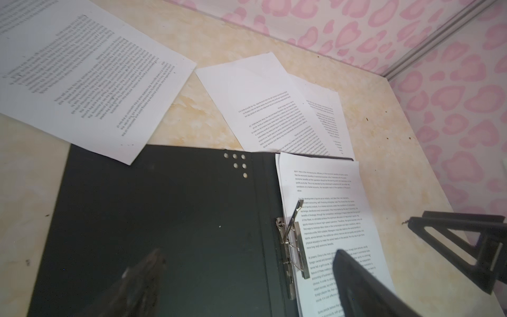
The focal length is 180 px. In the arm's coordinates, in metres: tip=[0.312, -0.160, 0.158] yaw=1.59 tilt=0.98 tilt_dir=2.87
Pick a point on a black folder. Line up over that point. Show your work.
Black folder: at (192, 204)
Going straight down, the gripper lands at: (197, 256)
Offset right in the image: about -0.013 m
Offset up in the image: about 0.057 m
Image right, in the arm's axes = (cos(yaw), sin(yaw)) = (cos(1.59), sin(1.59)) = (-0.019, 1.000)
Image up, in the arm's axes = (-sin(yaw), cos(yaw)) = (-1.000, -0.019)
Move = offset right * image right + offset up * image up = -0.013 * (-0.019, 1.000) + 0.057 * (-1.000, -0.019) = (-0.057, -0.014) m
New position = tip + move = (0.312, -0.160) + (-0.057, -0.014) = (0.255, -0.174) m
Length of the move = sqrt((-0.057)^2 + (-0.014)^2) = 0.059 m
Lined up already (within 0.02 m)? 0.059 >= 0.02, so no
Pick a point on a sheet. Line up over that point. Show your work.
Sheet: at (92, 83)
Going straight down, the gripper lands at: (197, 256)
Offset right in the image: about -0.163 m
Offset up in the image: about 0.200 m
Image right, in the arm's axes = (cos(yaw), sin(yaw)) = (cos(1.59), sin(1.59)) = (-0.019, 1.000)
Image up, in the arm's axes = (-sin(yaw), cos(yaw)) = (-1.000, -0.019)
Move = offset right * image right + offset up * image up = -0.163 * (-0.019, 1.000) + 0.200 * (-1.000, -0.019) = (-0.197, -0.167) m
New position = tip + move = (0.312, -0.160) + (-0.197, -0.167) = (0.115, -0.327) m
Length of the move = sqrt((-0.197)^2 + (-0.167)^2) = 0.258 m
Lined up already (within 0.02 m)? 0.258 >= 0.02, so no
